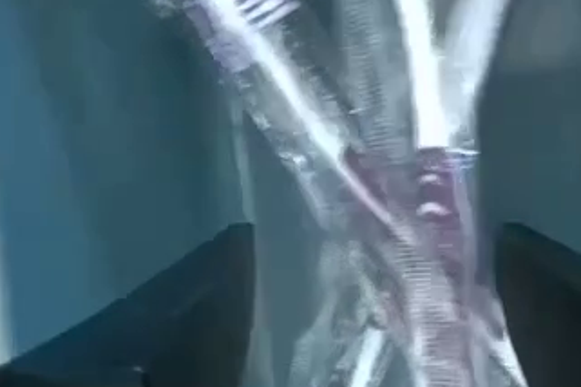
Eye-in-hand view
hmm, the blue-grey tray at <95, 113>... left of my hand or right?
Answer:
left
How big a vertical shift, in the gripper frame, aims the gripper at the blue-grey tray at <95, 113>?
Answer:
0.013 m up
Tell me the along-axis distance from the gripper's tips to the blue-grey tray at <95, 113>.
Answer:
0.037 m
